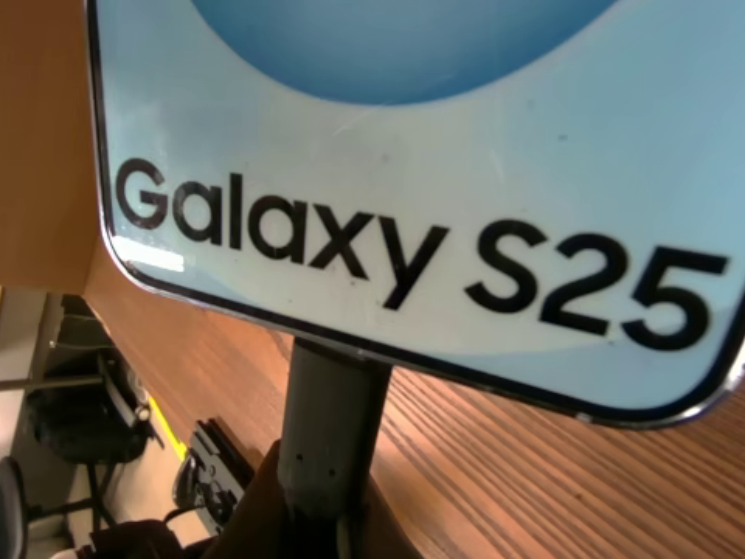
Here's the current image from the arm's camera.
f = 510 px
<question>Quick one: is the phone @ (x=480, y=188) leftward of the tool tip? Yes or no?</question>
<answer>No.</answer>
